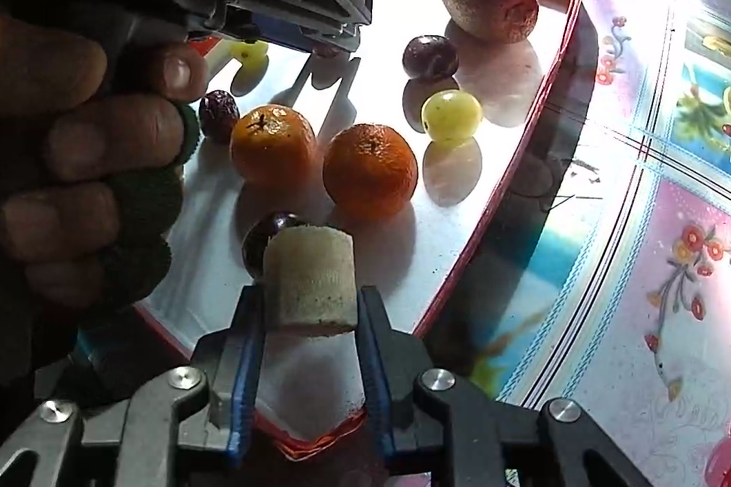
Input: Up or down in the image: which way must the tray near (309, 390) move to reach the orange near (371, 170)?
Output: up
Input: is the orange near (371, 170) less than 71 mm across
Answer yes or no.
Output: yes
